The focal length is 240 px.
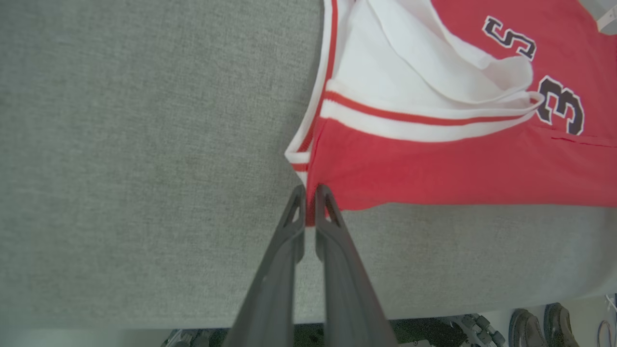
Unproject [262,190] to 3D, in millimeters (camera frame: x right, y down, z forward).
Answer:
(-22, 12, 117)

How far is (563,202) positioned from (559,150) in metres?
0.045

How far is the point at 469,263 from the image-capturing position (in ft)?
0.548

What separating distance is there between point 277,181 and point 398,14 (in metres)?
0.114

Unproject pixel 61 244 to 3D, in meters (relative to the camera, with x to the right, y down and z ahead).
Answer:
(-0.106, 0.034, 0.096)

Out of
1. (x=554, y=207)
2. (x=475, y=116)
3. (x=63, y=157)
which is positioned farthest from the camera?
(x=554, y=207)

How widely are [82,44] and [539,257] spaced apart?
1.106 ft

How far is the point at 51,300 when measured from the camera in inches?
3.78

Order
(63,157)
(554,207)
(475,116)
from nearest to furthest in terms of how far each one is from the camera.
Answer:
1. (63,157)
2. (475,116)
3. (554,207)

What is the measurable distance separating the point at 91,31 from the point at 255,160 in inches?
3.61

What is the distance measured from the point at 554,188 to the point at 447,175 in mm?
102

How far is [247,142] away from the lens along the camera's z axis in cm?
11.4

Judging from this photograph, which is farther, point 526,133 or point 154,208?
point 526,133

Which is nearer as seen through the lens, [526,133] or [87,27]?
[87,27]

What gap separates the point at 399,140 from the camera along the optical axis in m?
0.134

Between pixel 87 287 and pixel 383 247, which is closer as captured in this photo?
pixel 87 287

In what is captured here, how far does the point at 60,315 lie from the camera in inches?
3.84

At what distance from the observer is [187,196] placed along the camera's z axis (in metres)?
0.108

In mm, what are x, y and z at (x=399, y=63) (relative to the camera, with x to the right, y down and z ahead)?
(52, -57, 130)

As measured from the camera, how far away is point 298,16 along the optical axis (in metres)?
0.123

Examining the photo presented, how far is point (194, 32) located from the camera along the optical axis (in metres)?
0.109

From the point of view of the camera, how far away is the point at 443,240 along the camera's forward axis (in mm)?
159

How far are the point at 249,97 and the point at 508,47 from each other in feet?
0.585
